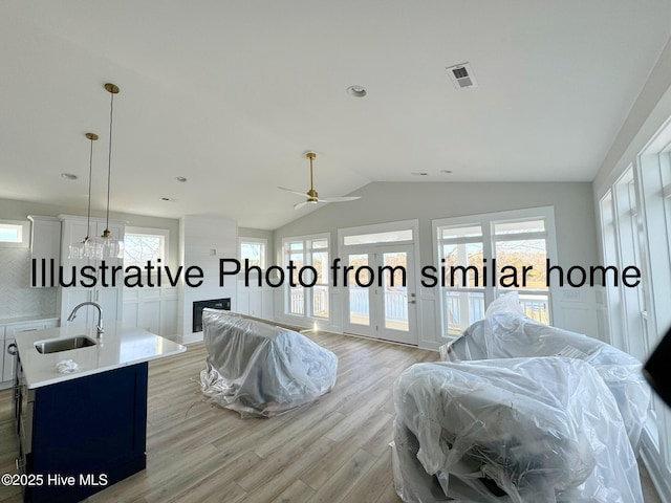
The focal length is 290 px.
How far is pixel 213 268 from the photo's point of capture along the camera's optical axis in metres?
6.25

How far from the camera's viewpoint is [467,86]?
2088mm

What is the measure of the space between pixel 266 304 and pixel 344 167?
428cm

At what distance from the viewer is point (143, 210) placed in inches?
209

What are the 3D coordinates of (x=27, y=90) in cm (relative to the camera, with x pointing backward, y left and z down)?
(-256, 271, -142)

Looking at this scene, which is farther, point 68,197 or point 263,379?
point 68,197

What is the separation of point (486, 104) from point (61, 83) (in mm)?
3613

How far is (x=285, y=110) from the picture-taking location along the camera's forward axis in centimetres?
294

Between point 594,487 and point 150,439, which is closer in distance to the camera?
point 594,487

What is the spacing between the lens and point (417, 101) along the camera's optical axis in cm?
239

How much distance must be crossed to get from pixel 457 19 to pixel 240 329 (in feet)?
10.5

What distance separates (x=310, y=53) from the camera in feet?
6.62

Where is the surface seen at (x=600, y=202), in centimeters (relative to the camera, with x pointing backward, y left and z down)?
(-342, -312, -57)

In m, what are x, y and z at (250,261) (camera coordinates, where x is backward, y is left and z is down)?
(-7.34, 2.16, 0.25)

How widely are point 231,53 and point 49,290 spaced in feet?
15.6

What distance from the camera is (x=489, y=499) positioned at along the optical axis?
1.30 metres

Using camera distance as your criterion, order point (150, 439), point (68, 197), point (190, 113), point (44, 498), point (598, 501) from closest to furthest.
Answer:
point (598, 501), point (44, 498), point (150, 439), point (190, 113), point (68, 197)

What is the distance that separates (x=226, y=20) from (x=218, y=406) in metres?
3.44

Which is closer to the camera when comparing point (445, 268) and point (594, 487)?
point (594, 487)

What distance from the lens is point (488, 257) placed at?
4566mm

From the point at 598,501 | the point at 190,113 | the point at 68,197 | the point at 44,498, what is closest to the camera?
the point at 598,501

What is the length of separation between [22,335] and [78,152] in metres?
2.09

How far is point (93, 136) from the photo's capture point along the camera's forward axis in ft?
10.6
